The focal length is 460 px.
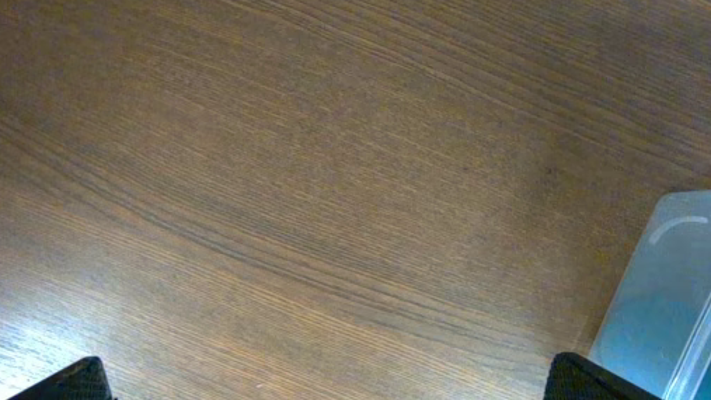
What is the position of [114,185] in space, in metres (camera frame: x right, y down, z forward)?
(-0.171, -0.010, 0.313)

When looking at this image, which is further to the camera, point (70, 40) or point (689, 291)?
point (70, 40)

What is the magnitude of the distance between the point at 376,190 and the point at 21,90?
10.23 inches

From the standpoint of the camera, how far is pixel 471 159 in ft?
1.033

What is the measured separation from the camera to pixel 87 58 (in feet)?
1.019

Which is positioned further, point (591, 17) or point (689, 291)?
point (591, 17)

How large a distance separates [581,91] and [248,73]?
0.225m

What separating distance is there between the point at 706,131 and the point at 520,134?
12.3 centimetres

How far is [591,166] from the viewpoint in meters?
0.316

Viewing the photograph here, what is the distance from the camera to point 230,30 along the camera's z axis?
31.1 cm

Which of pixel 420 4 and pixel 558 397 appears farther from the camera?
pixel 420 4

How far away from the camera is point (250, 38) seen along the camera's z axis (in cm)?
31.1

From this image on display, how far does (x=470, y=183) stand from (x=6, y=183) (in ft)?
1.078

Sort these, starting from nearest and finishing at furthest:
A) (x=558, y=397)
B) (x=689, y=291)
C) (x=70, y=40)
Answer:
(x=558, y=397) → (x=689, y=291) → (x=70, y=40)

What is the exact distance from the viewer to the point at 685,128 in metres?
0.315

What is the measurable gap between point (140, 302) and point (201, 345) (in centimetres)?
5.3

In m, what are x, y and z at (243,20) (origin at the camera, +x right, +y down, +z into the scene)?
(-0.077, -0.122, 0.311)

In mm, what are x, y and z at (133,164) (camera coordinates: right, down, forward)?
(-156, -25, 313)

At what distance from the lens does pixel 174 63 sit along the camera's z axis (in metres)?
0.311

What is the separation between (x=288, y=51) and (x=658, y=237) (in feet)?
0.889

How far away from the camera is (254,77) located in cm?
31.2

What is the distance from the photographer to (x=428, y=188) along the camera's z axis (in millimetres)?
315

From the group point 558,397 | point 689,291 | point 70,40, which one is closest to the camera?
point 558,397
